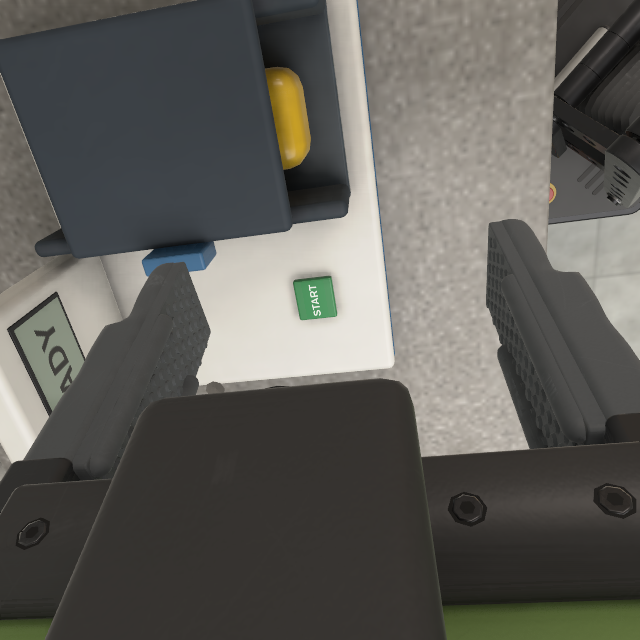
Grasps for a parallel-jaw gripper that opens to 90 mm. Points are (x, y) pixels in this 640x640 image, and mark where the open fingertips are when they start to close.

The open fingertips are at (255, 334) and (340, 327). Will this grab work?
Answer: No

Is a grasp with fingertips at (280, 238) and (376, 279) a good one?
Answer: No

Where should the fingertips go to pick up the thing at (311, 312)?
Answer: [[301, 254], [330, 336]]

